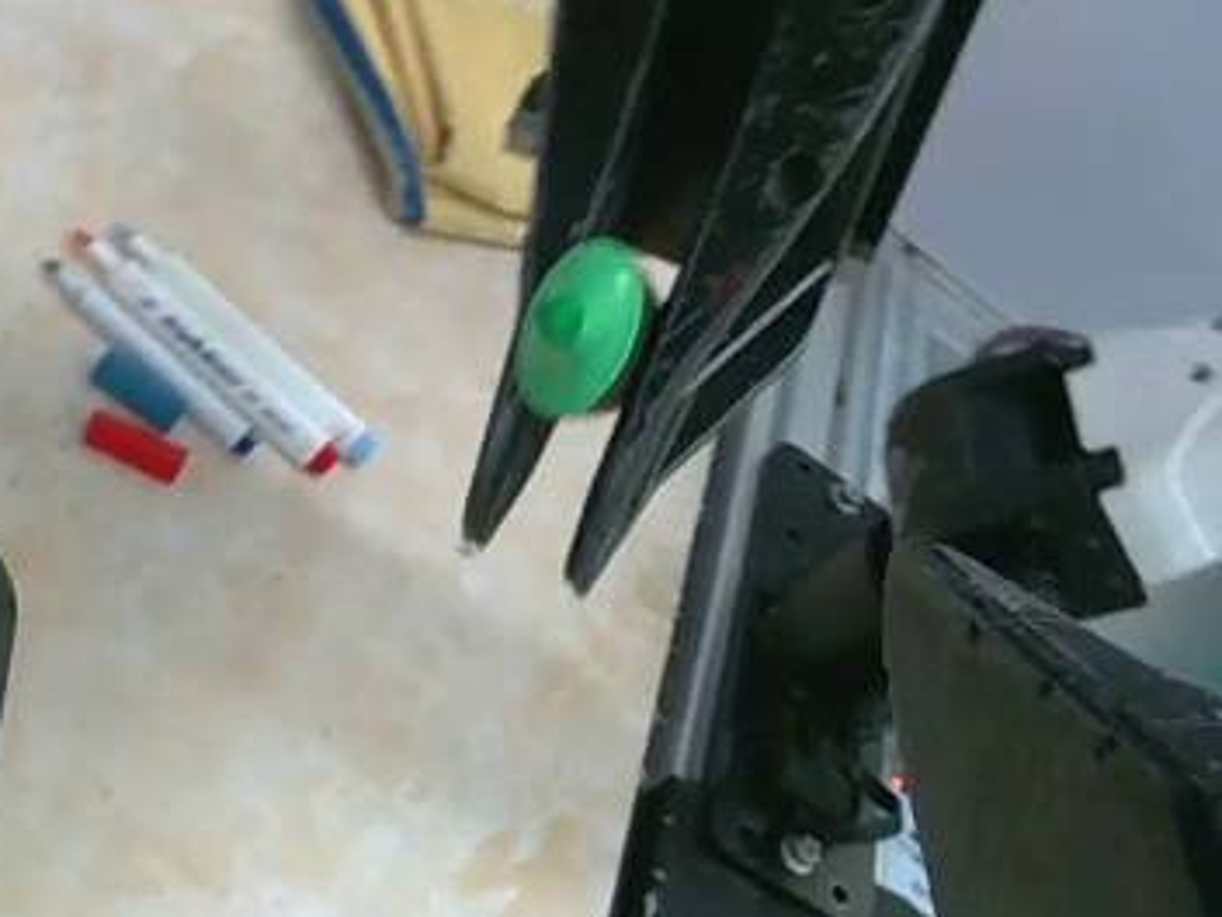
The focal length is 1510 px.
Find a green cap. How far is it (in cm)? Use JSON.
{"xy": [588, 314], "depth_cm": 22.4}
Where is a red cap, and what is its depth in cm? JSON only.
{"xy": [119, 435], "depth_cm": 44.9}
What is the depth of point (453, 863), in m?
0.44
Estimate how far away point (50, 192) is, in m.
0.49
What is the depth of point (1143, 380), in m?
0.45
